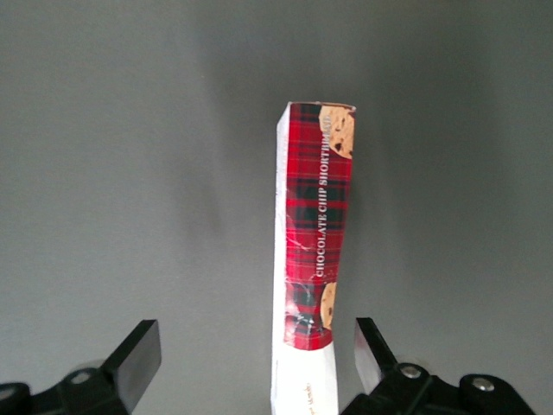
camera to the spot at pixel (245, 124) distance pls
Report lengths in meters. Roughly 0.266 m.
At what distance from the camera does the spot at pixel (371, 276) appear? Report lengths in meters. The spot at pixel (371, 276) sits about 0.291 m away.
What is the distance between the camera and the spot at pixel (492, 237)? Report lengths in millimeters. I'd say 301 mm.
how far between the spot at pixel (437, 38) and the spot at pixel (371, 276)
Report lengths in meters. Roughly 0.207 m.
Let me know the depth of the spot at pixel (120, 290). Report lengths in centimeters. 26.7 cm, roughly.
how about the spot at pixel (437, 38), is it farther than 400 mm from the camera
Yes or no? No.
